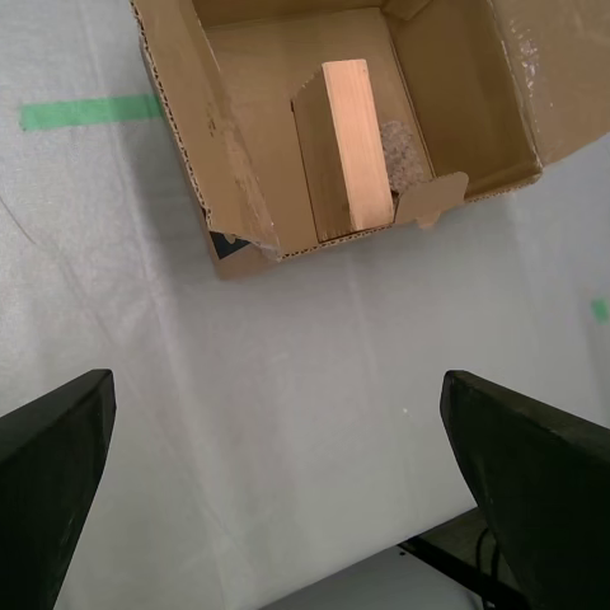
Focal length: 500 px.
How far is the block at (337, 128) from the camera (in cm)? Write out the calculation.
Real size ≈ 12.0 cm
Edge pixels: (326, 64), (357, 231)
Size in pixels = √((357 − 326)² + (231 − 64)²) = 170 px
Depth = focal length × real size / size in pixels = 500 × 12.0 / 170 = 35.3 cm
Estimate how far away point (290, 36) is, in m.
0.414
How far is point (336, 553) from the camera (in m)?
0.394
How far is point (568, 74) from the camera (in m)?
0.337
